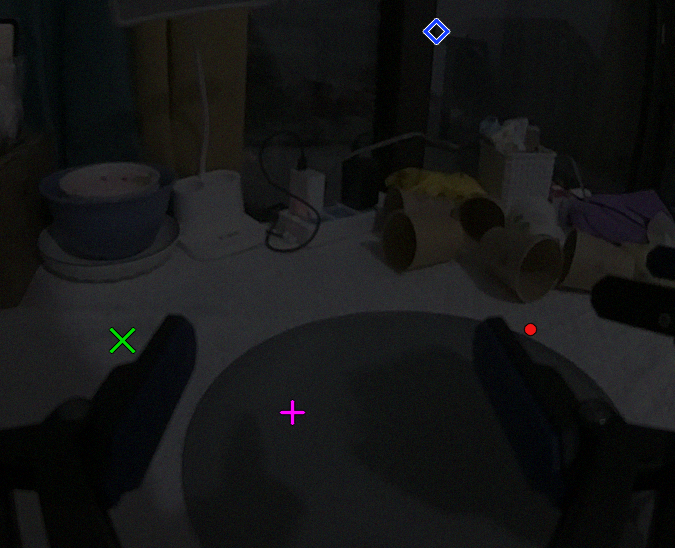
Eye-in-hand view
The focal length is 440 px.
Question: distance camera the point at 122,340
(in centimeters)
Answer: 33.7 centimeters

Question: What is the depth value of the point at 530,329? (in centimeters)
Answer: 39.4 centimeters

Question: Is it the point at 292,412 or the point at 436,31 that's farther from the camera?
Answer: the point at 436,31

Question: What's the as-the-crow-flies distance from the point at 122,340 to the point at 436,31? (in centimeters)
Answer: 62.2 centimeters

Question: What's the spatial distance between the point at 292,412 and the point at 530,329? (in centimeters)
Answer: 24.5 centimeters

